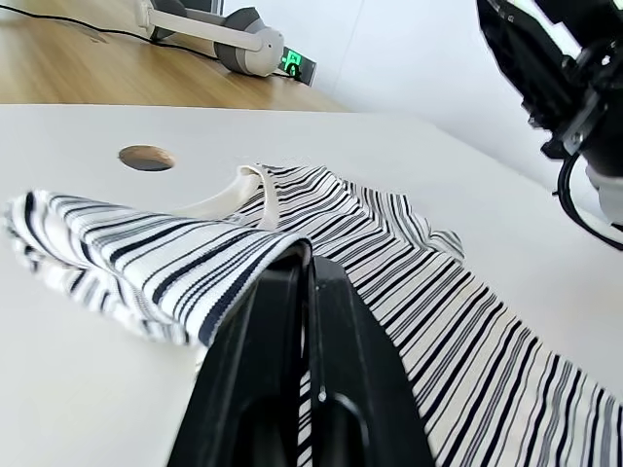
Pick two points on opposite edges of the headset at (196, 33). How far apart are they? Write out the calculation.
Actual span ≈ 26.6 cm
Endpoints: (142, 27), (284, 45)
Span in pixels = √((284 - 142)² + (45 - 27)²) = 143 px
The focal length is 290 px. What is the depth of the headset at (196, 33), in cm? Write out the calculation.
Depth = focal length × actual span / span in pixels = 290 × 26.6 / 143 = 53.9 cm
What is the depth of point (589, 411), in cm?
21.8
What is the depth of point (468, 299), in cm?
27.2
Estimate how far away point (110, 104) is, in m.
0.336
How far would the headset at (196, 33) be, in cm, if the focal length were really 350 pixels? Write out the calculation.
Depth = focal length × actual span / span in pixels = 350 × 26.6 / 143 = 65.1 cm
